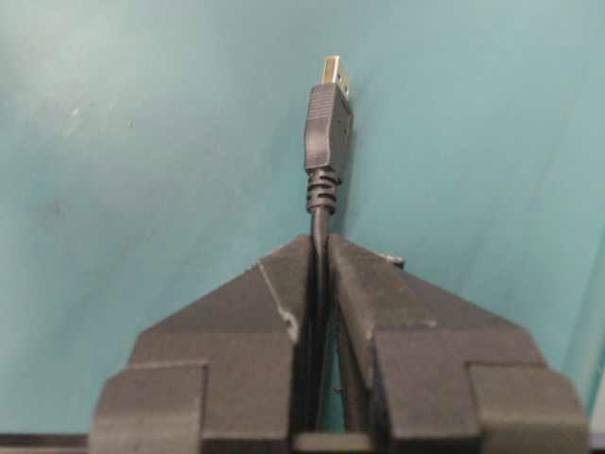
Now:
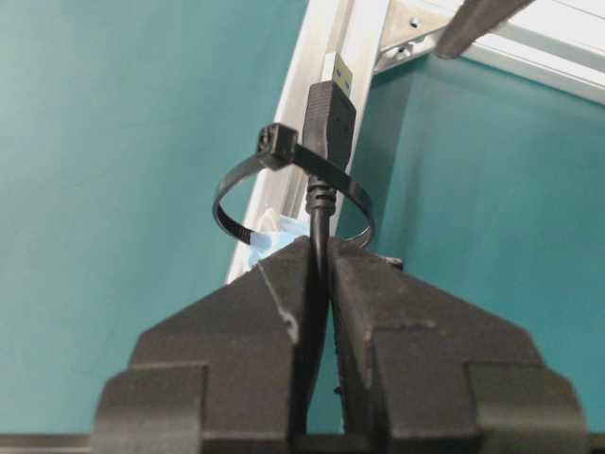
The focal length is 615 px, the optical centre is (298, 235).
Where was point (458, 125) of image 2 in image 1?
out of view
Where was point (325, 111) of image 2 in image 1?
moved
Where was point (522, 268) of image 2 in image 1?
out of view
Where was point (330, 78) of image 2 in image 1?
moved
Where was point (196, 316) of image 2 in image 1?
on the gripper
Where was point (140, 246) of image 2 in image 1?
hidden
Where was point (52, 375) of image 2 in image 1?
out of view
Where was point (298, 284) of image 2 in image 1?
on the gripper
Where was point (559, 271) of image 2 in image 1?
out of view
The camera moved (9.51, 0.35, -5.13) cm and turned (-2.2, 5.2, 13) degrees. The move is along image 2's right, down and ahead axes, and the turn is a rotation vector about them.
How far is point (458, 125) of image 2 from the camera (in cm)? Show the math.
In image 1: out of view, so can't triangulate
Estimated depth ≈ 25.3 cm
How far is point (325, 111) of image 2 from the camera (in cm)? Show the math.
In image 1: it moved, so can't triangulate
Estimated depth ≈ 16.1 cm
